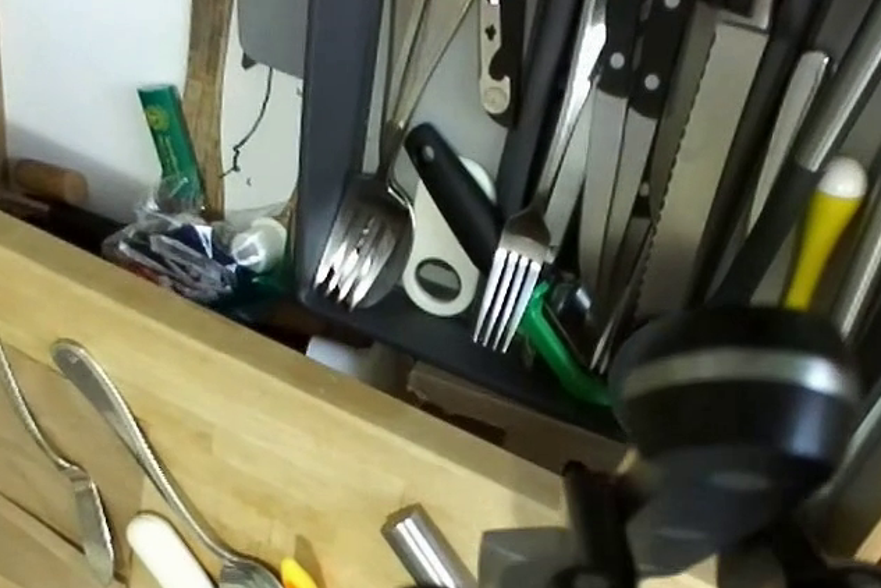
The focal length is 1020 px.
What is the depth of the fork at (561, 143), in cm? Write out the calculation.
Actual span ≈ 18.2 cm
Edge pixels: (493, 347), (605, 12)
Span in pixels = √((605 - 493)² + (347 - 12)²) = 353 px
Distance = focal length × actual span / span in pixels = 1020 × 18.2 / 353 = 52.6 cm
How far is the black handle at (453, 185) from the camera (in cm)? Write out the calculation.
Actual span ≈ 8.2 cm
Edge pixels: (417, 125), (494, 253)
Span in pixels = √((494 - 417)² + (253 - 125)²) = 149 px
Distance = focal length × actual span / span in pixels = 1020 × 8.2 / 149 = 56.1 cm
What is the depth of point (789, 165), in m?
0.481
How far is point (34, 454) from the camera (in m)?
0.577
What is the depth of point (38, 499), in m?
0.603
